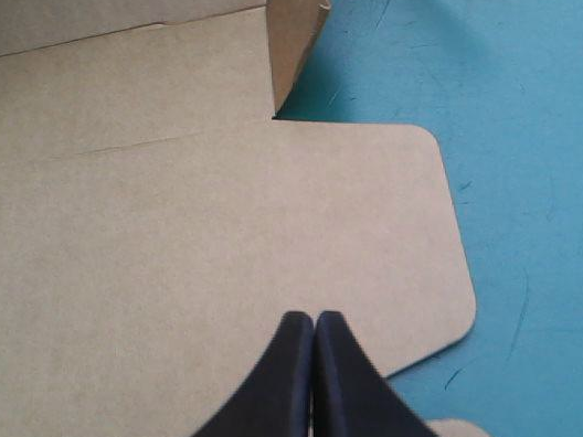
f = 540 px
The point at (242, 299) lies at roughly 30.3 centimeters from the camera.
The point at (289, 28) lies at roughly 32.1 centimeters from the camera.
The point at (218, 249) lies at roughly 31.8 centimeters from the camera.
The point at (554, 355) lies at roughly 26.2 centimeters from the camera.
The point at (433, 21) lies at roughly 35.5 centimeters from the camera.
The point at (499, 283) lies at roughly 28.1 centimeters from the camera.
